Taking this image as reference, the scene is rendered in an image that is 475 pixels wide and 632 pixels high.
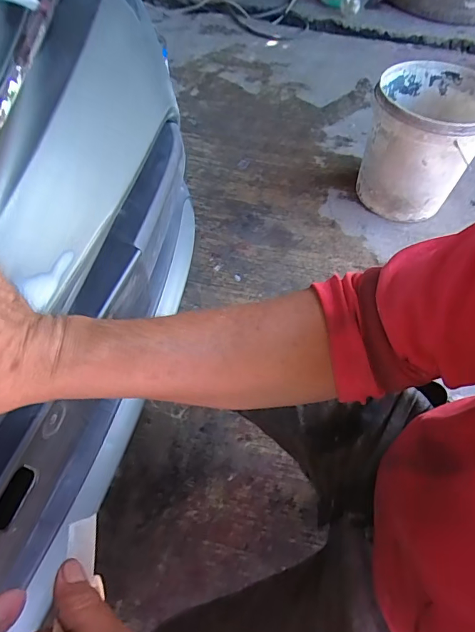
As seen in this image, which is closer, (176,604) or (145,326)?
(145,326)

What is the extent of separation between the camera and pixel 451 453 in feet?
1.068

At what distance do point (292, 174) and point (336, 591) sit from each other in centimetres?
107.0

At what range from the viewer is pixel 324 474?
1.776 feet

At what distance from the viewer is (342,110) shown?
56.13 inches

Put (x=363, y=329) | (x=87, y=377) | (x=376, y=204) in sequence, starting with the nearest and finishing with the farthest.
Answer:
(x=87, y=377) → (x=363, y=329) → (x=376, y=204)

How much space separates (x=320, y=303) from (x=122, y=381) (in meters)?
0.152

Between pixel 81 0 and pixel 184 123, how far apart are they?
3.234ft

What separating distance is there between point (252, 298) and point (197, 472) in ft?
1.360

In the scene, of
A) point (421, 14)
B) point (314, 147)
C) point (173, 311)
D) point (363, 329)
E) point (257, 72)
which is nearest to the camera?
point (363, 329)

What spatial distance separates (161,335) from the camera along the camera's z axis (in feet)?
0.888

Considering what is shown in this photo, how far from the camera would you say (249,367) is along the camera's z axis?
28.3 cm

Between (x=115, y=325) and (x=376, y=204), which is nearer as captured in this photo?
(x=115, y=325)

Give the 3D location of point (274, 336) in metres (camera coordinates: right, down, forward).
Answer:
(0.027, 0.014, 0.291)

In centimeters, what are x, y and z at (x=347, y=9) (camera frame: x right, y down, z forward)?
(49.0, -136.4, 174.0)

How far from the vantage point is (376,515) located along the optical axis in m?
0.403

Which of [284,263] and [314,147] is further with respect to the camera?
[314,147]

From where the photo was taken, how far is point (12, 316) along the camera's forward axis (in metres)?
0.237

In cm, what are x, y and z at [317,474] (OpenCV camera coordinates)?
(10.7, 21.0, 55.2)

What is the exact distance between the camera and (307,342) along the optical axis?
0.960 feet

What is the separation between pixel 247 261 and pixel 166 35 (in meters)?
1.204

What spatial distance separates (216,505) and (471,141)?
3.116ft

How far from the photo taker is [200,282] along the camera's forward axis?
1020 millimetres
